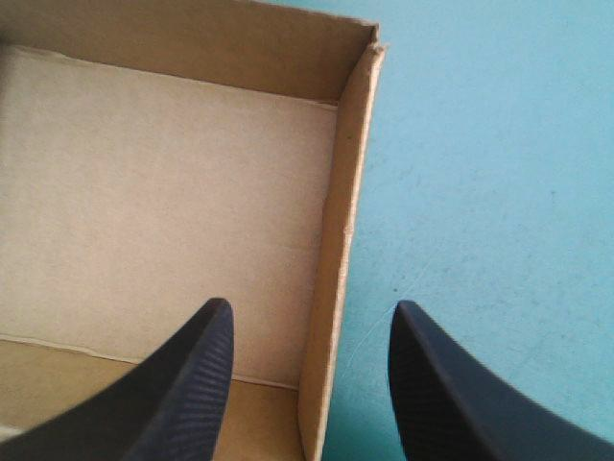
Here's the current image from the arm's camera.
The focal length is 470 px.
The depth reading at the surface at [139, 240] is 0.29 m.
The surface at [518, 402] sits 0.08 m from the camera.
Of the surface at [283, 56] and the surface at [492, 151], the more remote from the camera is the surface at [492, 151].
